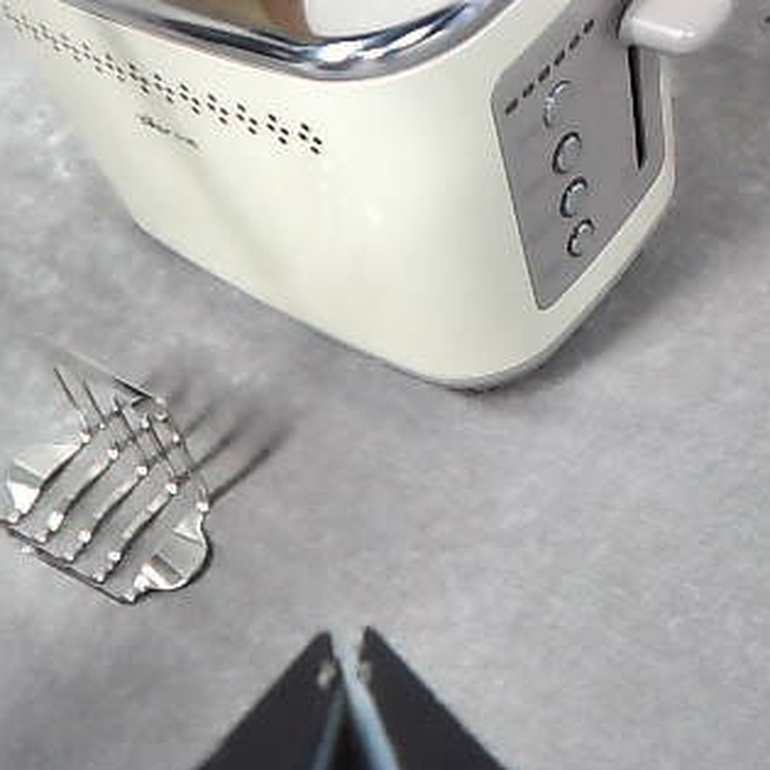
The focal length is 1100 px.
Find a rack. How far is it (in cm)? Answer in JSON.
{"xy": [113, 495], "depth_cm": 47.9}
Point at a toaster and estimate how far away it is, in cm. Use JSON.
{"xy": [328, 108], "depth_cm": 32.1}
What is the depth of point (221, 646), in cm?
42.5
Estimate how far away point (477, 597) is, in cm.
40.3
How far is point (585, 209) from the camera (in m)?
0.388
